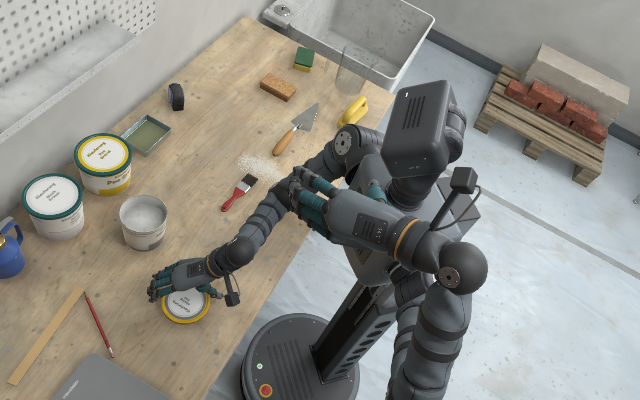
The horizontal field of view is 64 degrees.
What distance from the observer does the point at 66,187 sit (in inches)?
48.00

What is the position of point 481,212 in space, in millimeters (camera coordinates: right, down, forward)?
(912, 71, 2912)

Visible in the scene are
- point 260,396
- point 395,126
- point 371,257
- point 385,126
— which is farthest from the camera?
point 385,126

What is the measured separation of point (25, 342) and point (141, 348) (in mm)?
240

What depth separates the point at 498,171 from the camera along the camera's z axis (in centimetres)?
314.4

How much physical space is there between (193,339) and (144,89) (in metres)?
0.788

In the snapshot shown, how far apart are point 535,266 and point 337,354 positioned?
4.994ft

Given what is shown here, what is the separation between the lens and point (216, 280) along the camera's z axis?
1.306 metres

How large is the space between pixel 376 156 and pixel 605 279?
7.776 feet

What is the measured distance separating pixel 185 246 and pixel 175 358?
293 mm

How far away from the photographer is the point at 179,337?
3.941 feet

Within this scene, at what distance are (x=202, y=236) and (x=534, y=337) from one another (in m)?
1.871

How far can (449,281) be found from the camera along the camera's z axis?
1.935 ft

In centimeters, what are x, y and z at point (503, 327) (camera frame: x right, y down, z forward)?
(89.2, 62.0, 250.8)

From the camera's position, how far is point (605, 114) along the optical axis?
10.792ft

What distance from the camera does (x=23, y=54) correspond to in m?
1.018

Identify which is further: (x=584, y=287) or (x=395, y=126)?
(x=584, y=287)

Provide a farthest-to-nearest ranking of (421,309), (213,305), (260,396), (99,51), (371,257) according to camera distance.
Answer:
(260,396)
(213,305)
(99,51)
(371,257)
(421,309)

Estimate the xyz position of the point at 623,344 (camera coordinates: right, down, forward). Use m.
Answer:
(1.545, 0.736, 2.626)

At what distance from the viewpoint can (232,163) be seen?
1533 mm

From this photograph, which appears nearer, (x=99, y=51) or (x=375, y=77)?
(x=99, y=51)

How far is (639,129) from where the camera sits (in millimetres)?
3544

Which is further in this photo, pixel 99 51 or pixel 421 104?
pixel 99 51
